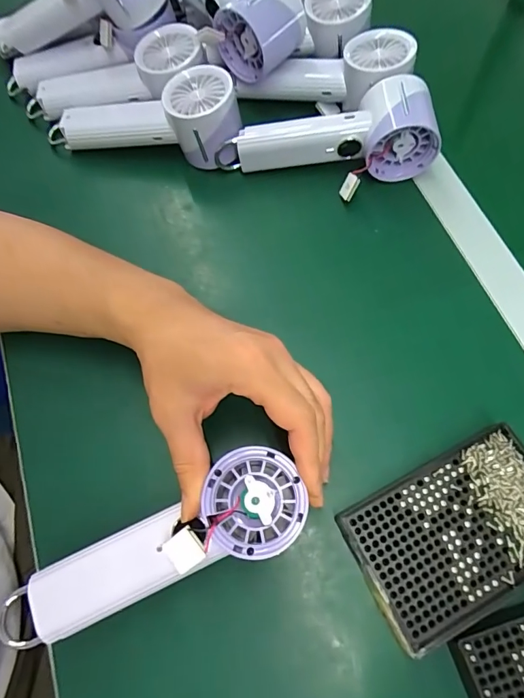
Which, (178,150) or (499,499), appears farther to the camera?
(178,150)

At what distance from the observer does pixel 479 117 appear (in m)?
1.01

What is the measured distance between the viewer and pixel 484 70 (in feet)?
2.86

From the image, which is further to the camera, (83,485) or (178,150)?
(178,150)

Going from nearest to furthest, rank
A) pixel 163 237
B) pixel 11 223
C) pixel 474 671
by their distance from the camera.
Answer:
pixel 474 671, pixel 11 223, pixel 163 237

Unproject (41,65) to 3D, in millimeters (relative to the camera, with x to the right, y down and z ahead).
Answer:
(-227, -291, 441)

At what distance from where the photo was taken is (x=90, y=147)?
434mm

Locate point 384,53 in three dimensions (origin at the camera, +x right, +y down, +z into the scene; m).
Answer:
(0.110, -0.266, 0.388)

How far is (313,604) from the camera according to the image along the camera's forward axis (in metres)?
0.28

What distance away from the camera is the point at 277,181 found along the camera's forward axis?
1.376ft

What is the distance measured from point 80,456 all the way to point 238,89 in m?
0.38

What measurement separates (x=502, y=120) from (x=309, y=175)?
2.925 ft

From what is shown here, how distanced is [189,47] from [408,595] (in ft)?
1.54

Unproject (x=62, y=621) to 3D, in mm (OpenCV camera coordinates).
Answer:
(-115, 158, 249)

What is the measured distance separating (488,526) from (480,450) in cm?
5.0

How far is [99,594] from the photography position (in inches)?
10.02

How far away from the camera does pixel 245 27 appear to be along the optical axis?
0.38 meters

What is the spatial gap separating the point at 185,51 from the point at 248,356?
1.026 ft

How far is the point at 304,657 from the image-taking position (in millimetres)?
276

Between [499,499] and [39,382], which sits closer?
[499,499]

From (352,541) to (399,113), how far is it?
0.33m

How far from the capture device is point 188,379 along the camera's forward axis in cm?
25.5

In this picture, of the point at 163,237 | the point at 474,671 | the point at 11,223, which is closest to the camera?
the point at 474,671
